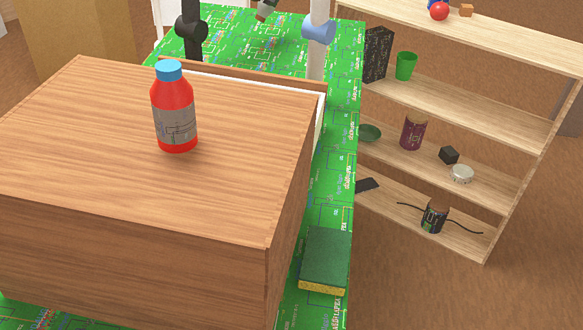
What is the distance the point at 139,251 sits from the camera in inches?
20.91

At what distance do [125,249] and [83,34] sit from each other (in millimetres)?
2046

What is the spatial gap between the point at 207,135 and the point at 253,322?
249mm

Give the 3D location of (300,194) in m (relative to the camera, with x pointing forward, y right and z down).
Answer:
(0.719, 0.014, 0.046)

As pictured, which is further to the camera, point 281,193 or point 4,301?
point 4,301

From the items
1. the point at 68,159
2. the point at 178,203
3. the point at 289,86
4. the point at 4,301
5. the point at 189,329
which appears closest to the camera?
the point at 178,203

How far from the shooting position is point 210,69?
1013 mm

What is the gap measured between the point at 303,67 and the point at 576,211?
1547 millimetres

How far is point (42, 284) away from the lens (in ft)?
2.082

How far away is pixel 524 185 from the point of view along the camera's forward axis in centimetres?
151.0

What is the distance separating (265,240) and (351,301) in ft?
4.088

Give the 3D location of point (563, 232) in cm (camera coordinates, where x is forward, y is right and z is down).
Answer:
(195.6, 115.5, 28.5)

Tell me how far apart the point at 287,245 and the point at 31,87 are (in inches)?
95.32

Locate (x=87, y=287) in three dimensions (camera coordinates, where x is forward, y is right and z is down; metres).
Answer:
(0.612, -0.271, 0.162)

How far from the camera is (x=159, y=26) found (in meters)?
2.011

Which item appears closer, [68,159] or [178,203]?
[178,203]

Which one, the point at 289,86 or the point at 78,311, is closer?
the point at 78,311

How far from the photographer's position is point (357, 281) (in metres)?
1.706

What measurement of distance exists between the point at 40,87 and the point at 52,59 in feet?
6.415

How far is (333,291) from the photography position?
71.6 centimetres

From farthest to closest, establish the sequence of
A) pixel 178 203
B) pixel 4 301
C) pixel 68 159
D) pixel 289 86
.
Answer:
pixel 289 86, pixel 4 301, pixel 68 159, pixel 178 203

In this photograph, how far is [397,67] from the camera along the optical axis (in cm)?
169.7

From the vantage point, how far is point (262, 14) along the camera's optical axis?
50.59 inches
